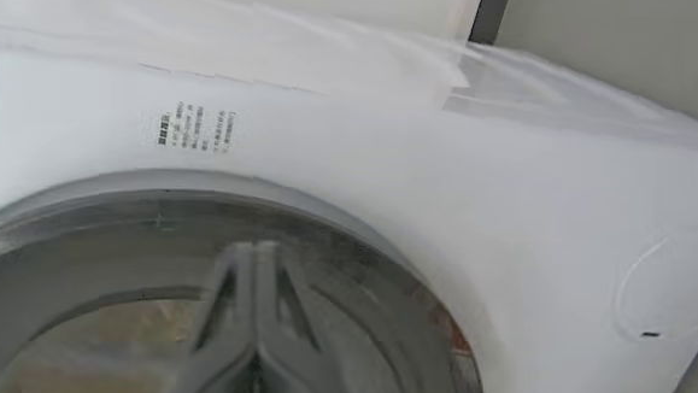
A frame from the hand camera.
Q: Estimate the distance between the camera and the spot at pixel (532, 0). (in cm)
A: Around 97.0 cm.
Q: Estimate the distance between the camera and the spot at pixel (487, 16). (in cm)
A: Around 102.3 cm.
Q: Estimate the distance between the camera and the spot at pixel (622, 217). (in cm)
A: Around 49.3 cm.
